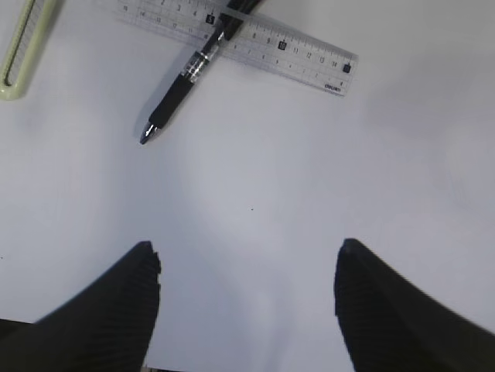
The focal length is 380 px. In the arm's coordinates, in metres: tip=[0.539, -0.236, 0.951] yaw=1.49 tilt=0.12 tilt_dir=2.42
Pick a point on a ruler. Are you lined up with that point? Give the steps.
Ruler: pixel (265, 44)
Spot straight below the gripper: (225, 134)
Error right in the image ≈ 0.028 m
Error up in the image ≈ 0.061 m
Image right, in the arm's axes = (cos(yaw), sin(yaw)) = (cos(1.49), sin(1.49)) = (0.081, 0.997)
Image up, in the arm's axes = (-sin(yaw), cos(yaw)) = (-0.997, 0.081)
Move = error right × image right + error up × image up = 0.028 × (0.081, 0.997) + 0.061 × (-0.997, 0.081) = (-0.059, 0.033) m
Goal = tip + move = (0.539, -0.236) + (-0.059, 0.033) = (0.480, -0.203) m
Length of the move = √((-0.059)² + 0.033²) = 0.068 m
Lined up (within 0.02 m)? 0.068 ≥ 0.02, so no
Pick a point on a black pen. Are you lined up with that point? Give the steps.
Black pen: pixel (227, 25)
Spot straight below the gripper: (225, 134)
Error right in the image ≈ 0.003 m
Error up in the image ≈ 0.072 m
Image right, in the arm's axes = (cos(yaw), sin(yaw)) = (cos(1.49), sin(1.49)) = (0.081, 0.997)
Image up, in the arm's axes = (-sin(yaw), cos(yaw)) = (-0.997, 0.081)
Move = error right × image right + error up × image up = 0.003 × (0.081, 0.997) + 0.072 × (-0.997, 0.081) = (-0.072, 0.009) m
Goal = tip + move = (0.539, -0.236) + (-0.072, 0.009) = (0.467, -0.227) m
Length of the move = √((-0.072)² + 0.009²) = 0.073 m
Lined up (within 0.02 m)? 0.073 ≥ 0.02, so no
